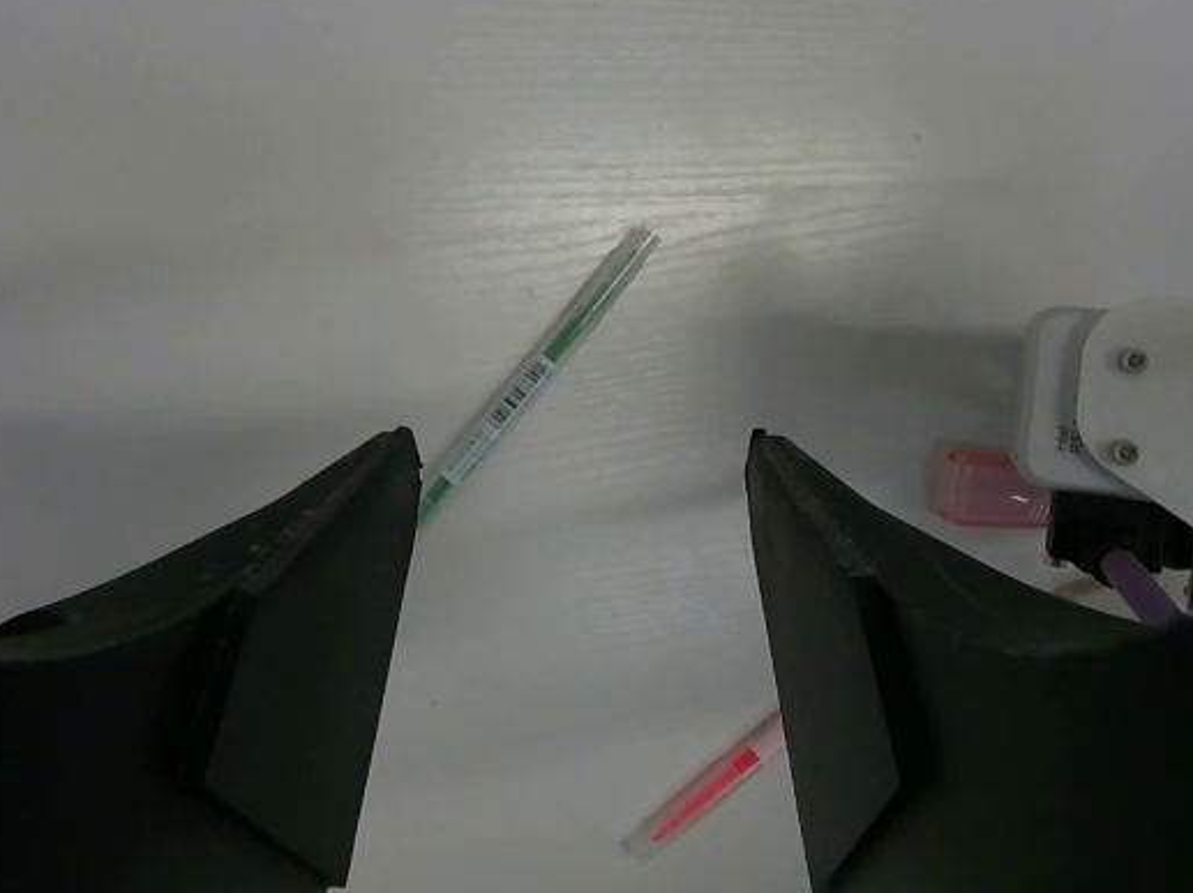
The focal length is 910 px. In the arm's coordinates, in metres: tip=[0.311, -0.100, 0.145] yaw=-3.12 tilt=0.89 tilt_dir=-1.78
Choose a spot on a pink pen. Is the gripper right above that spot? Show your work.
Pink pen: at (732, 767)
Where the gripper would land: (471, 395)
Gap right in the image: about 0.091 m
Gap up in the image: about -0.133 m
Image right, in the arm's axes = (cos(yaw), sin(yaw)) = (cos(-3.12), sin(-3.12)) = (-1.000, -0.022)
Image up, in the arm's axes = (-sin(yaw), cos(yaw)) = (0.022, -1.000)
Move = gap right * image right + gap up * image up = 0.091 * (-1.000, -0.022) + (-0.133) * (0.022, -1.000) = (-0.094, 0.131) m
New position = tip + move = (0.311, -0.100) + (-0.094, 0.131) = (0.217, 0.031) m
Length of the move = sqrt((-0.094)^2 + 0.131^2) = 0.161 m
Lined up (within 0.02 m)? 0.161 >= 0.02, so no
